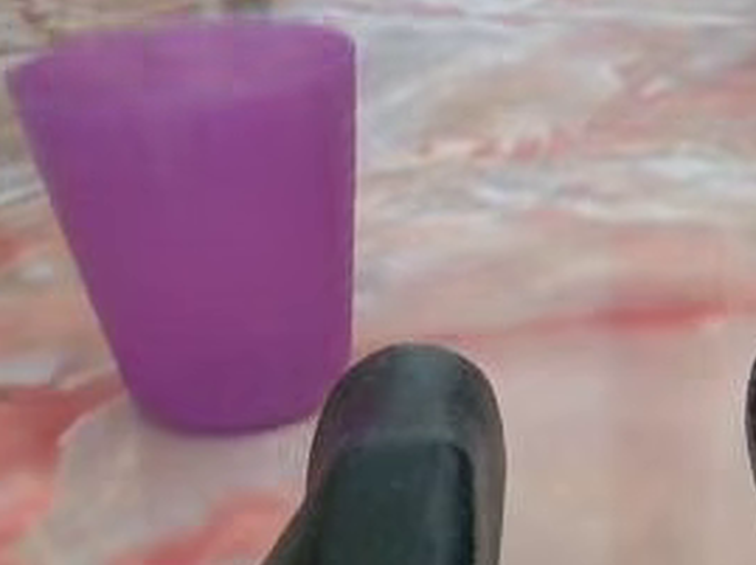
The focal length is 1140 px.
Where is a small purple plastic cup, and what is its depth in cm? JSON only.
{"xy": [195, 141], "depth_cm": 22.7}
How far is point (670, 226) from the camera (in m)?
0.377
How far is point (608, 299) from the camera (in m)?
0.329
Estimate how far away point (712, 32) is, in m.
0.628
